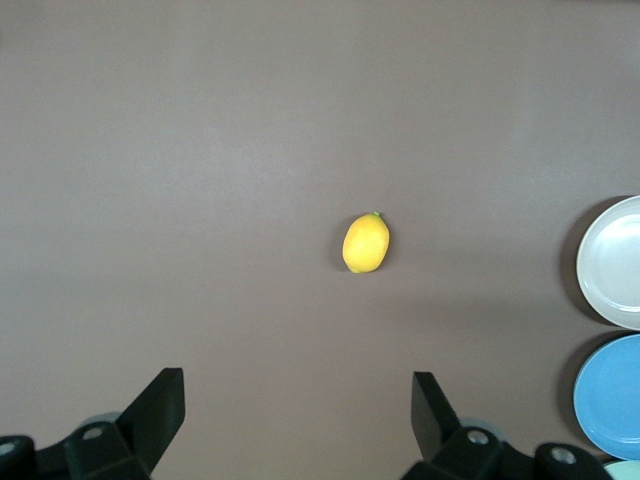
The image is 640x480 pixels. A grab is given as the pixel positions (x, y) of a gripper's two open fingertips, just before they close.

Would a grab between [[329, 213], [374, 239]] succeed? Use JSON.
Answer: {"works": false, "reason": "finger_hits_object"}

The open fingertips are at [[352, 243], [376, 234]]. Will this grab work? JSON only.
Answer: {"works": false, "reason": "too_narrow"}

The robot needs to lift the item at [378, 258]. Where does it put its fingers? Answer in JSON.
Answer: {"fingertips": [[337, 256], [393, 230]]}

